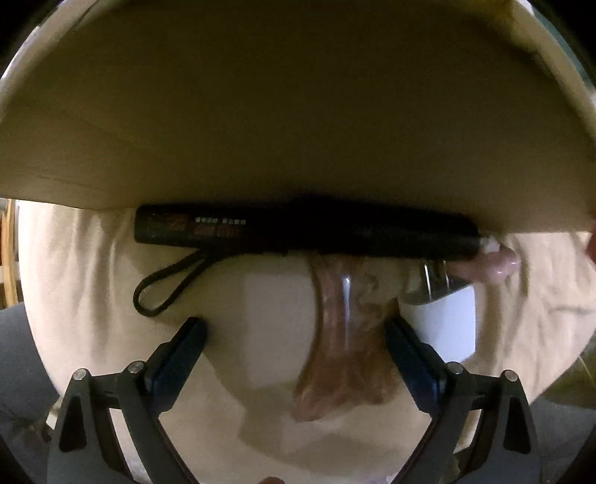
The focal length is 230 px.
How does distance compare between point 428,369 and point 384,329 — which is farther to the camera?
point 384,329

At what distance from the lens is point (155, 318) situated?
0.333 ft

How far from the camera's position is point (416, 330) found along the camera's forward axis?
0.299 ft

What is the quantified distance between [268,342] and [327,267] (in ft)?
0.146

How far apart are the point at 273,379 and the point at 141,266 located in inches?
3.53

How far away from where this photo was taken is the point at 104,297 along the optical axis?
3.98 inches

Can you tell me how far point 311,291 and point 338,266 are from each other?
0.053 ft

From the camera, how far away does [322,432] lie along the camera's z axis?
0.101 m

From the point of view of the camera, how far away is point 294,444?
101 millimetres

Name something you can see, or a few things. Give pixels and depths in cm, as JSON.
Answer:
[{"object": "white charger", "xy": [443, 317], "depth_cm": 8.8}, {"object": "black flashlight", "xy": [305, 232], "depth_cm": 9.2}]

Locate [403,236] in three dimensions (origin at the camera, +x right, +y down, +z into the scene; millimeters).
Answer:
(46, -7, 89)

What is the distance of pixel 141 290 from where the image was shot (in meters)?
0.101

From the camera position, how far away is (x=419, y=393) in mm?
66

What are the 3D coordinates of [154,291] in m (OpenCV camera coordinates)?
(-0.073, 0.020, 0.101)

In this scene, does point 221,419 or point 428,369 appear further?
point 221,419

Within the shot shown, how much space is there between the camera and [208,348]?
0.333 ft

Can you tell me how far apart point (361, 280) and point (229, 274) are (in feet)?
0.197
